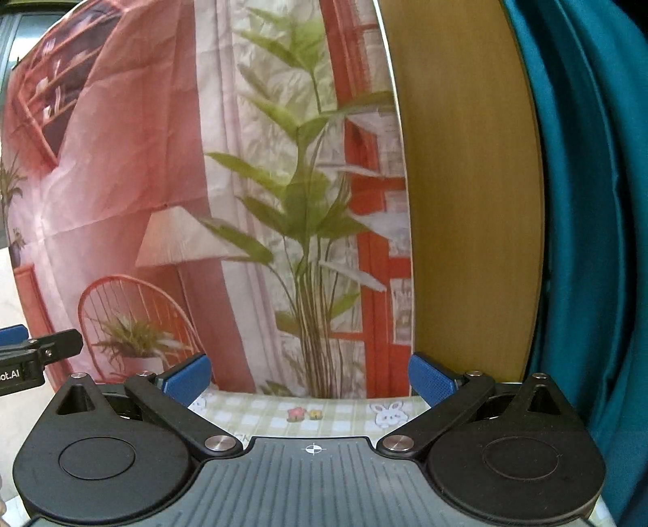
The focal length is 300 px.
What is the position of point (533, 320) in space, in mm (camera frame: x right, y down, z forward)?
(516, 85, 557)

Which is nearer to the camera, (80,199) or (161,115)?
(161,115)

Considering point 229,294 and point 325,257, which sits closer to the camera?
point 325,257

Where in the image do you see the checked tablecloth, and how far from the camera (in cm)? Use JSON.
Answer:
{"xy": [335, 411], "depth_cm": 63.0}

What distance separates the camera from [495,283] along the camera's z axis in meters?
0.569

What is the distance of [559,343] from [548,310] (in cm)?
8.0

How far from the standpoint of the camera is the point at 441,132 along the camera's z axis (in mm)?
518

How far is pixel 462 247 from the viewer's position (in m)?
0.571

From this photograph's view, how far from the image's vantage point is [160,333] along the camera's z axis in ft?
2.353

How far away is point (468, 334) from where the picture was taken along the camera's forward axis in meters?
0.616

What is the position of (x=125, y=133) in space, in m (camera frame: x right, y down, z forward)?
(-0.425, -0.345, 0.539)

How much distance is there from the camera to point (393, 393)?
67.3cm

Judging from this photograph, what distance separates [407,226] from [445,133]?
218mm

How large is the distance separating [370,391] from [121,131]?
85.9cm

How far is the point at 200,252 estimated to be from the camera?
0.621 meters

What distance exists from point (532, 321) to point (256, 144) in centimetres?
71.6

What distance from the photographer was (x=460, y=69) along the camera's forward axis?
46.3 cm
